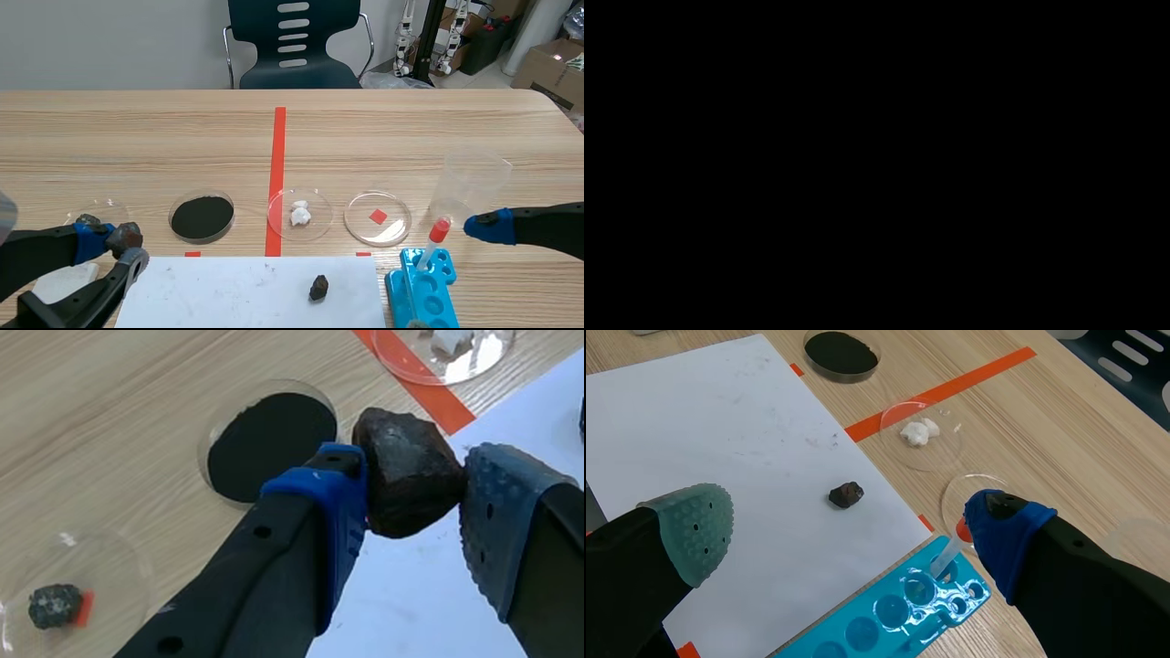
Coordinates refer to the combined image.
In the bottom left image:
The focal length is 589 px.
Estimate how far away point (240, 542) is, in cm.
9.7
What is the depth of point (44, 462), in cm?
39.4
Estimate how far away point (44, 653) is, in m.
0.323
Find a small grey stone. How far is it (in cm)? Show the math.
Location: (57, 605)
Endpoints: (53, 585), (58, 626)
Apparent size = √((58 − 53)² + (626 − 585)²) = 41 px
Real size ≈ 2.3 cm
Distance = focal length × real size / apparent size = 589 × 2.3 / 41 = 33.0 cm
